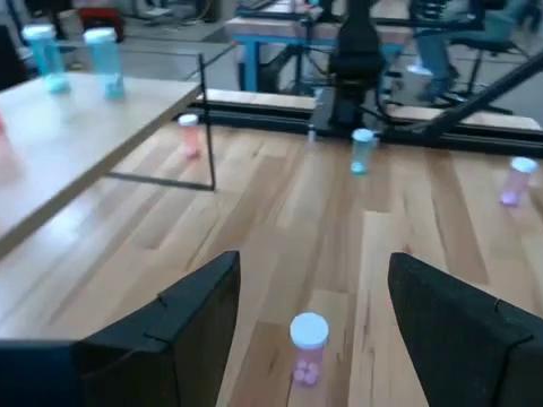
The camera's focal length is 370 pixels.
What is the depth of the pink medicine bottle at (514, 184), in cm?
47.2
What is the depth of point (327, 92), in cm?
73.7
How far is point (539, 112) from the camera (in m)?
2.69
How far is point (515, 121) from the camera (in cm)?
68.8
